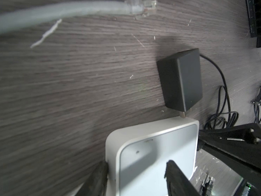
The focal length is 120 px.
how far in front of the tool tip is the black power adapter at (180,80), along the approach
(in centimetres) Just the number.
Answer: 3.8
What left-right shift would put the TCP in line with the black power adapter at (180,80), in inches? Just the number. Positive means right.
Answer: 1.6
